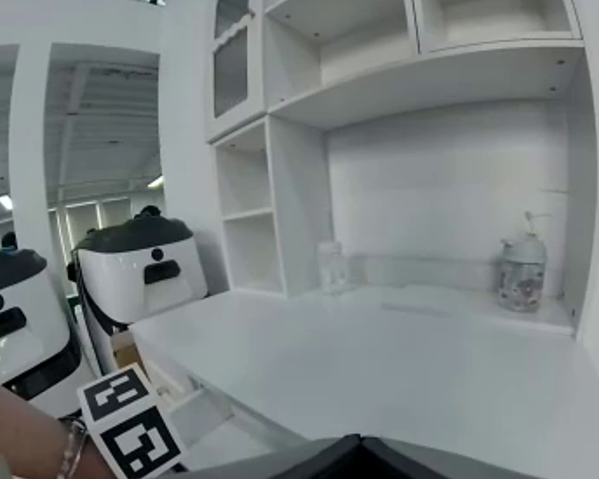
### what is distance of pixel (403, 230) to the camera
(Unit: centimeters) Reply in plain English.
Looking through the camera, pixel (403, 230) is about 72.0 centimeters away.

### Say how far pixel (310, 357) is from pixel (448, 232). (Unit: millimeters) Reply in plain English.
Pixel (310, 357) and pixel (448, 232) sit about 494 millimeters from each other.

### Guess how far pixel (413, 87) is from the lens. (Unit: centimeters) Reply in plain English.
In this image, the depth of pixel (413, 87) is roughly 53.4 centimeters.

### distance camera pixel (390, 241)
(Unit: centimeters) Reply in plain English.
The estimated depth of pixel (390, 241) from the camera is 74.8 centimeters.

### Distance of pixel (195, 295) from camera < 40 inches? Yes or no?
No.

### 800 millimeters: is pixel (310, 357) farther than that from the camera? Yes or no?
No.

